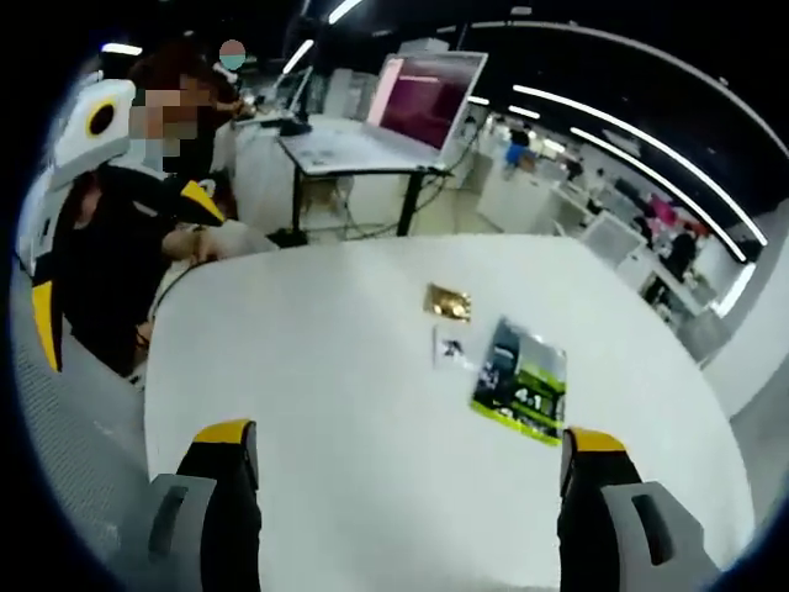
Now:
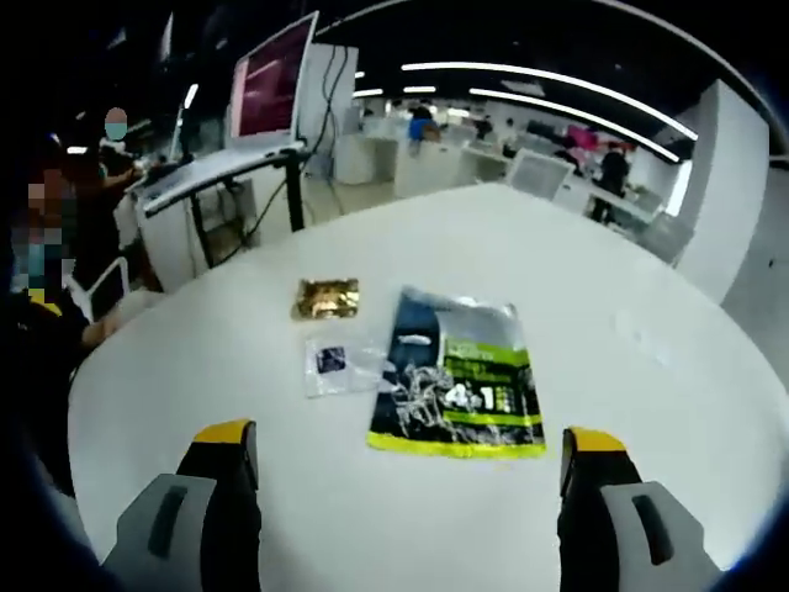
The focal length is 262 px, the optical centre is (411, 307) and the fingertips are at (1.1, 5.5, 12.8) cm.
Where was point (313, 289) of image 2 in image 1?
[440, 294]
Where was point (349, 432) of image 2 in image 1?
[458, 399]
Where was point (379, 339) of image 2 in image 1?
[482, 345]
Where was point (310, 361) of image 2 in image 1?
[435, 344]
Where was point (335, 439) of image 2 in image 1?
[449, 399]
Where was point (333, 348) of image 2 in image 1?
[452, 341]
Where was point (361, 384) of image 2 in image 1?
[469, 370]
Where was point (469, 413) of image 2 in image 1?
[525, 407]
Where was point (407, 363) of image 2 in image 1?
[497, 366]
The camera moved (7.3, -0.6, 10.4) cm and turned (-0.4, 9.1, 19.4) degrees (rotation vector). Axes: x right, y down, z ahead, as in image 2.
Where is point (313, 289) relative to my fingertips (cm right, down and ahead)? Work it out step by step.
Same point in image 1: (440, 294)
Lens distortion: small
Corrected for the turn = (440, 294) rotated by (0.4, -9.1, -19.4) degrees = (393, 290)
Shift in x = 393 - 313 = 80 px
Pixels from centre = 393 - 411 = -18 px
Depth = (focal length * move right - pixels from centre * move ahead) / shift = (262 * 7.3 - (-18) * 10.4) / 80 = (1912.6 - (-187.2)) / 80 = 2099.8 / 80 = 26.2 cm
Right of the camera ≈ -10.3 cm
Down from the camera ≈ -1.9 cm
Offset = (right, down, depth) - fingertips = (-10.3, -1.9, 26.2) - (1.1, 5.5, 12.8) = (-11.4, -7.4, 13.4) cm
Would closing now pinch that exact spot? no
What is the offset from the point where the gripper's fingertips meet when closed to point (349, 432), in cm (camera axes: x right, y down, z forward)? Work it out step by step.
Same point in image 1: (458, 399)
Lens distortion: too large to triangulate
Depth ≈ 14.8 cm
Right of the camera ≈ -3.9 cm
Down from the camera ≈ 7.8 cm
Offset = (right, down, depth) - fingertips = (-3.9, 7.8, 14.8) - (1.1, 5.5, 12.8) = (-5.0, 2.3, 2.0) cm
Would closing now pinch that exact spot? no
